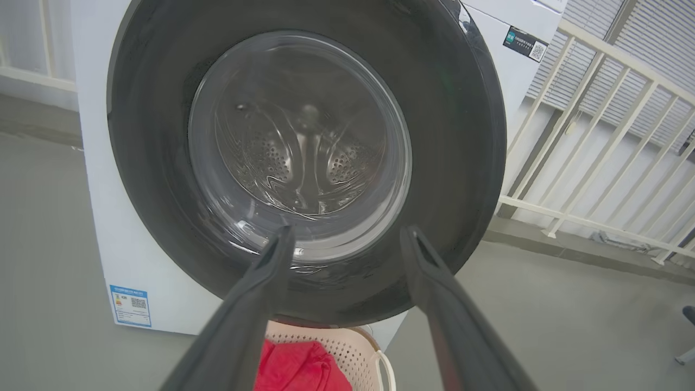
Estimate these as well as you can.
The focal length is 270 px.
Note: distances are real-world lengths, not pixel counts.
Input: How long would a straight line from pixel (556, 262) to pixel (296, 114) be?
Output: Estimated: 184.0 centimeters.
Input: Point to the door, then give the depth in centimeters.
Output: (450, 136), 28.9 centimeters
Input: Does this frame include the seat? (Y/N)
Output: N
Input: distance camera pixel (62, 270)
Output: I'd say 64.0 centimeters.
